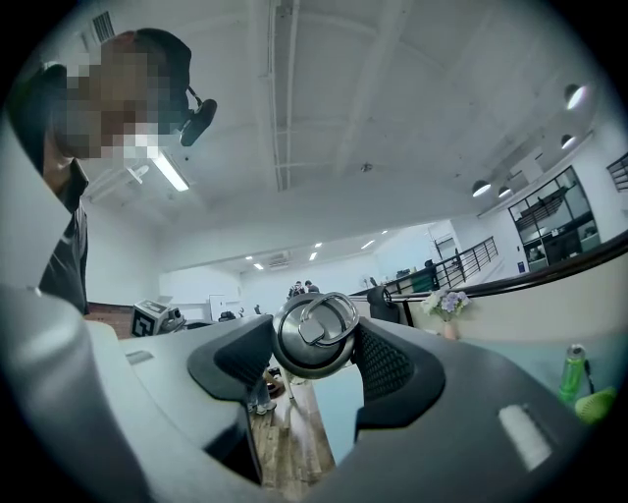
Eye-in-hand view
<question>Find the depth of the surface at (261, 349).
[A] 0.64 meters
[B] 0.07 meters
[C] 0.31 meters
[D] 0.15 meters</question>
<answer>B</answer>
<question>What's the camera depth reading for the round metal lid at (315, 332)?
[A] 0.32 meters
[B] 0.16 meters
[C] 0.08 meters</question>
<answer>C</answer>
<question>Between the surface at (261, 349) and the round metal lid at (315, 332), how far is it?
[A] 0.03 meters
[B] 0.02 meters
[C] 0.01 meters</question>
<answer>A</answer>
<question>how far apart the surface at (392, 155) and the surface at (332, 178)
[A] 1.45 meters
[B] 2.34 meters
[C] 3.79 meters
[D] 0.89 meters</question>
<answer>A</answer>
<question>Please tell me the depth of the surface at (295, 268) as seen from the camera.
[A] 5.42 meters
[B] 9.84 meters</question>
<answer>A</answer>
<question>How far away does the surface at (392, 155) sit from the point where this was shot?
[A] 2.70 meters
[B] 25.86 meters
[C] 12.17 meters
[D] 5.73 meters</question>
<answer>A</answer>
